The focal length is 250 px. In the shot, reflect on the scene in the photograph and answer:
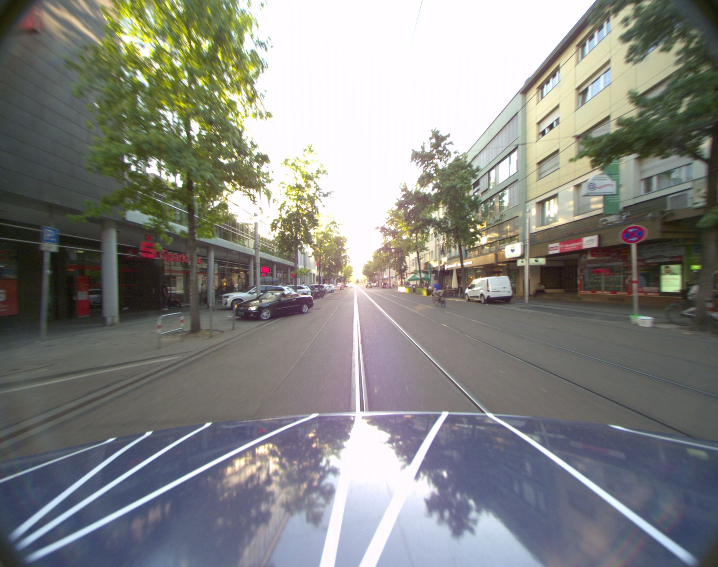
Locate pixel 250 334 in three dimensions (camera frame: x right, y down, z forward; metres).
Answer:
(-3.94, 1.73, 9.01)

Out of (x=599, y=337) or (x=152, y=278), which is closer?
(x=599, y=337)

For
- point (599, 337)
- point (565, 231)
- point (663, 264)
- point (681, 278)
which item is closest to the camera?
point (599, 337)

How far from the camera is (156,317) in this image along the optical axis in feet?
42.9

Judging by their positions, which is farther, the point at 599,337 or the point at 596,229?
the point at 596,229

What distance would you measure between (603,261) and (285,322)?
17.6 m

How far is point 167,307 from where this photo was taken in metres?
16.2

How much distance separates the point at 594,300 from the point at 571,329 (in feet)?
30.3

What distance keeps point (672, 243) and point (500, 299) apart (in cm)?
761

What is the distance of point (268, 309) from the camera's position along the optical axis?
11895mm

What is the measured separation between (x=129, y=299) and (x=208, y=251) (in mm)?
5431

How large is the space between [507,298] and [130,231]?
2043cm

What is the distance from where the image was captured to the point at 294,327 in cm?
1012

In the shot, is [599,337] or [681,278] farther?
[681,278]

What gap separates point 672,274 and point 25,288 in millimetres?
26278

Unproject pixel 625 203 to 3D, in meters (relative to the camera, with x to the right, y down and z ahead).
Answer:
(13.63, -4.23, 12.97)

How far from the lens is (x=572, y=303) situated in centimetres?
1512

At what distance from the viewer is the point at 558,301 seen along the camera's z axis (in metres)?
16.8

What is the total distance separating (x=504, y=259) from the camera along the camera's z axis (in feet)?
64.3

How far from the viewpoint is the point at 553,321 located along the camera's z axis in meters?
10.1

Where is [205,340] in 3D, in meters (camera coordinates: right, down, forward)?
(-5.02, 1.77, 8.18)

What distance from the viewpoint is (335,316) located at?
1271 cm

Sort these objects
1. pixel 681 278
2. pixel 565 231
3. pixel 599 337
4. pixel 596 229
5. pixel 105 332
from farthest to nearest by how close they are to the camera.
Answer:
pixel 565 231 > pixel 596 229 > pixel 681 278 > pixel 105 332 > pixel 599 337
